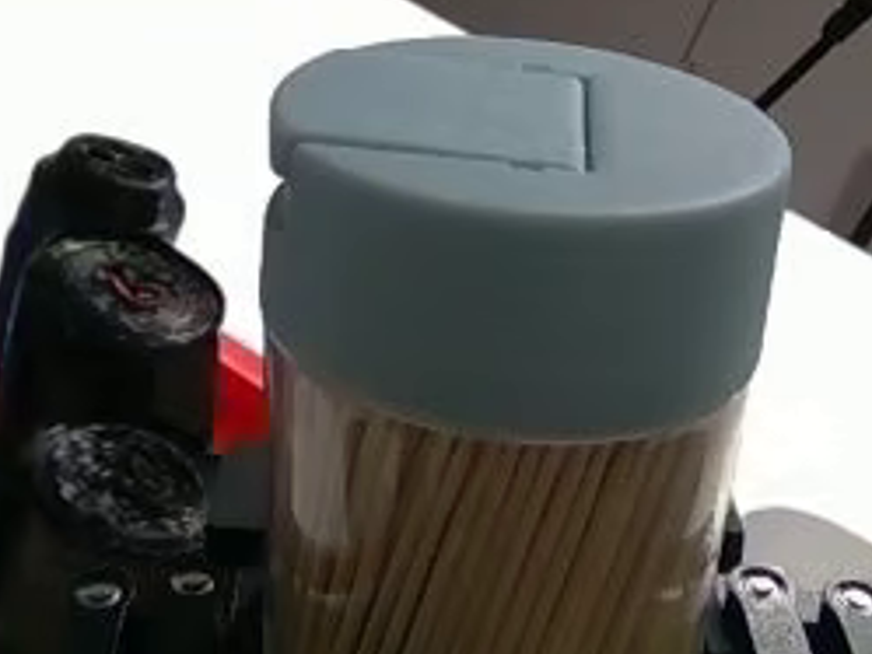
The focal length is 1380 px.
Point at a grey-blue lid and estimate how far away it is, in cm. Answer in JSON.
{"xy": [516, 232], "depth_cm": 12.4}
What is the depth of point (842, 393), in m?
0.797
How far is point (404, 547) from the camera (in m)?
0.139
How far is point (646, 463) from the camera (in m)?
0.136
